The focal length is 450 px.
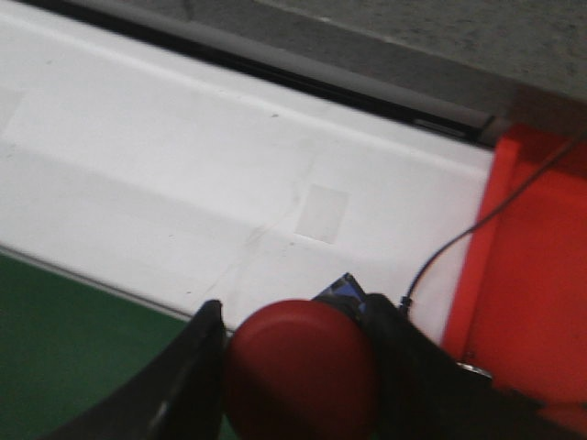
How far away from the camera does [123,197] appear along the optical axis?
33.9 cm

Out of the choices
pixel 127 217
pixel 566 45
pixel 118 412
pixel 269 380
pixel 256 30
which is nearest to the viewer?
pixel 118 412

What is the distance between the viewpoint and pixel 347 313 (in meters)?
0.113

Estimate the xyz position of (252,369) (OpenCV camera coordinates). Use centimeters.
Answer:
(-0.8, 3.2, 9.1)

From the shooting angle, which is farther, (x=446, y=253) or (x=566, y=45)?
(x=446, y=253)

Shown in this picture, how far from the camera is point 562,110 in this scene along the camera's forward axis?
0.261 metres

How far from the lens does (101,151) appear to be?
351 mm

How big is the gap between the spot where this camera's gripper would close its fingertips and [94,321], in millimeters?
170

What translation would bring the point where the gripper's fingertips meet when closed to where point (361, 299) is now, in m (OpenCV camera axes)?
(0.018, -0.006, 0.014)

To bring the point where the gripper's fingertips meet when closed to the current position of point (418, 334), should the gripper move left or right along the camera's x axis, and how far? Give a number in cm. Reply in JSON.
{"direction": "right", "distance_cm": 2.3}

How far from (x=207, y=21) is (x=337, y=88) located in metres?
0.110

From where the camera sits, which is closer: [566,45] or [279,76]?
[566,45]

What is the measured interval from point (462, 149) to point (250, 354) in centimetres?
29.6

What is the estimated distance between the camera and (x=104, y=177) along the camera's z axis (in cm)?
34.4

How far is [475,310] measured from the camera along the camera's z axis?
30.3cm

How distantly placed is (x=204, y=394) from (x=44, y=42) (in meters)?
0.392

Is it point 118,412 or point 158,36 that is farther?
point 158,36

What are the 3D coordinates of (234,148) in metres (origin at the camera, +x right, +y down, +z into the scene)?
(-0.044, -0.047, 0.349)

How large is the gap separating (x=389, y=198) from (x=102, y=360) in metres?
0.215

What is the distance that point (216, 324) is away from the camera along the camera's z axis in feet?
0.325

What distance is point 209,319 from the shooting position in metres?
0.100

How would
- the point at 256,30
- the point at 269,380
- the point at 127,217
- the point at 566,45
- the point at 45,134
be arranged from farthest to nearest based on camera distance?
1. the point at 45,134
2. the point at 127,217
3. the point at 256,30
4. the point at 566,45
5. the point at 269,380

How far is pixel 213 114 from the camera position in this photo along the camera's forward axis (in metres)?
0.358

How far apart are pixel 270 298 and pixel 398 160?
140 mm

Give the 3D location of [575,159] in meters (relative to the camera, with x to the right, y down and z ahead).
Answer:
(0.197, -0.034, 0.315)

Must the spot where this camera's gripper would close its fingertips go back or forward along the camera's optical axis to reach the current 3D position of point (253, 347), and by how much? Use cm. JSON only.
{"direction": "back", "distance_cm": 2.4}

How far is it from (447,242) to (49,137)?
31.1 centimetres
